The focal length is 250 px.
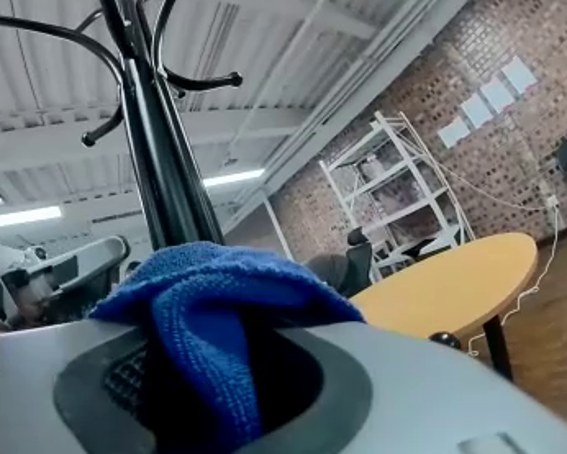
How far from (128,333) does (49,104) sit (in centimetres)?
271.0

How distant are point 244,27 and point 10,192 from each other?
12.344 ft

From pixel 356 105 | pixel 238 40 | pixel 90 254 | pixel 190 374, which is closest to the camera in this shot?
pixel 190 374

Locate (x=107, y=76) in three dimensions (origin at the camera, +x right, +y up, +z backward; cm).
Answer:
(-153.1, 131.9, -156.2)

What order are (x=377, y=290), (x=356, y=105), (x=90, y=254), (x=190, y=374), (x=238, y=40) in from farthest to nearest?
(x=356, y=105) > (x=238, y=40) > (x=377, y=290) > (x=90, y=254) > (x=190, y=374)

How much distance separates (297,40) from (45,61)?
222.5 cm

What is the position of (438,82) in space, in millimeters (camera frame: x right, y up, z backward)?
(1810, 1476, -2366)

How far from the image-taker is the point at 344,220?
411.8 cm

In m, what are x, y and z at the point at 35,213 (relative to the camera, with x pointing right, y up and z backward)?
(-2.838, 0.009, -1.995)

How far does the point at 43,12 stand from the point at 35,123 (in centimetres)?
125.9

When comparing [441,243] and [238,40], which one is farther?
[441,243]

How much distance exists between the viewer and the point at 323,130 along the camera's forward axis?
3.749m

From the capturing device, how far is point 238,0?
1.279m

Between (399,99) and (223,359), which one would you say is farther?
(399,99)

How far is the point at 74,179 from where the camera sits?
2.670 m

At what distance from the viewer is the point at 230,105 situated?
287.8 centimetres

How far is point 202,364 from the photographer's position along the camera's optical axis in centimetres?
8.1

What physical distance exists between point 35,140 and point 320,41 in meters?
3.338

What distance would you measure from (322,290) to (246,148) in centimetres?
413.6

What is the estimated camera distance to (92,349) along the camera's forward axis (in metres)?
0.070

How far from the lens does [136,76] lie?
0.193 meters

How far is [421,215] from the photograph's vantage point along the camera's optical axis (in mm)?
3109

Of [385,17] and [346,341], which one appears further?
[385,17]
